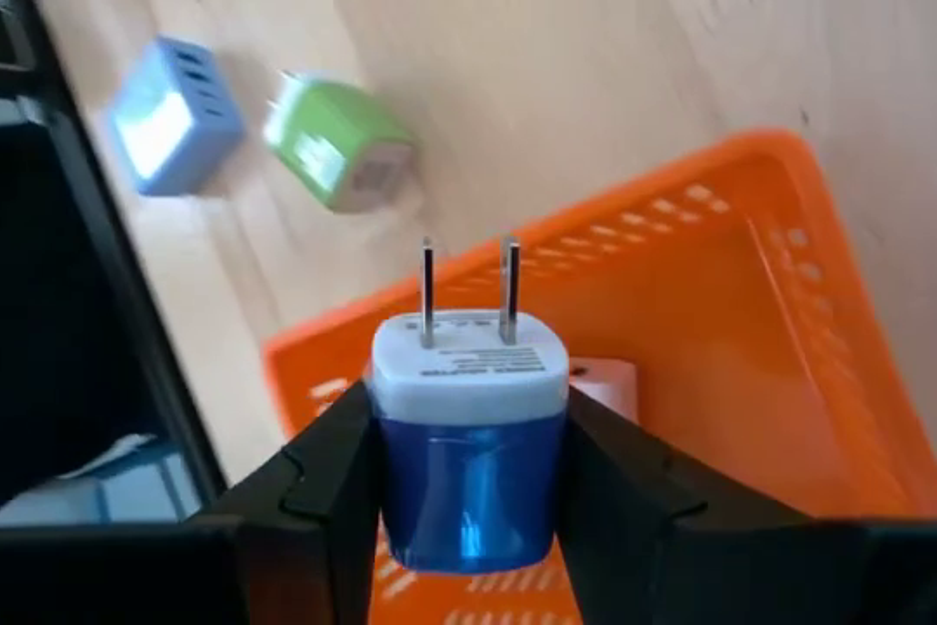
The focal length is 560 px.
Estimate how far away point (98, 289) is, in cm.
34.8
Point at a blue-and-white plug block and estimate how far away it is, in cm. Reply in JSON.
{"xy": [176, 120], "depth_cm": 23.2}
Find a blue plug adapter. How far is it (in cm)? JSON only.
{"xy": [469, 375], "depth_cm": 8.0}
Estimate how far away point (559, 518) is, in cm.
9.1
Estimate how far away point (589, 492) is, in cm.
8.0
